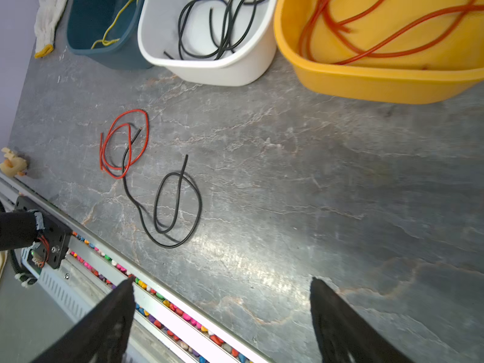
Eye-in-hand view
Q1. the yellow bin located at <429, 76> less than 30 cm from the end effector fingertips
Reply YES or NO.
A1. YES.

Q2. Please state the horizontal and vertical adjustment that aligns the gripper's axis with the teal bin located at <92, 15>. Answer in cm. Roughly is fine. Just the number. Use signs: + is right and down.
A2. [-21, -16]

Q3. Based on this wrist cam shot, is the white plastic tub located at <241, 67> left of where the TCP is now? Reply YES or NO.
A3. NO.

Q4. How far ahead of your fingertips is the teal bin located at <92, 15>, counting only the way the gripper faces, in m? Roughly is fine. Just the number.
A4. 0.35

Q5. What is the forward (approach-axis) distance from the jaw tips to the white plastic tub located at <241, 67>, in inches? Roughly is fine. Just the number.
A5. 6

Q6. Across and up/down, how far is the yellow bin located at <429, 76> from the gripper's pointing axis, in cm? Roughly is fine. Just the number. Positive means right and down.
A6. [13, -8]

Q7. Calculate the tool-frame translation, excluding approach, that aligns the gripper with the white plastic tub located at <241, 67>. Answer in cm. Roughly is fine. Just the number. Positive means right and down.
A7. [2, -9]

